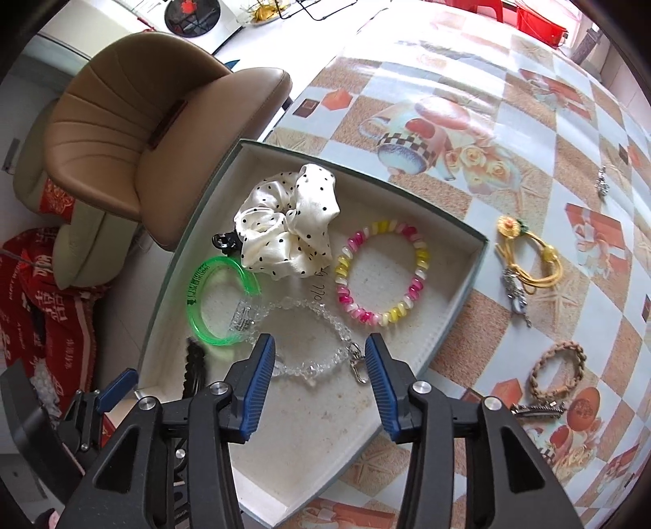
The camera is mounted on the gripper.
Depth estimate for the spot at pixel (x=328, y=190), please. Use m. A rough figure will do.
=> 0.15m
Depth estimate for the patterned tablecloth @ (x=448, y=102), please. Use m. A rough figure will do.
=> 0.17m
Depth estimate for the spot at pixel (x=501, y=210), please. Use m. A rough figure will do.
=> 0.15m
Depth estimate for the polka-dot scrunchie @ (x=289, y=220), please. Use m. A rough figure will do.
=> 0.16m
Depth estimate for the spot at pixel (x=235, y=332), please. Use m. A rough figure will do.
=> 0.19m
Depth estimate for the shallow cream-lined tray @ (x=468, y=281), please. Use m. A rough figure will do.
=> 0.13m
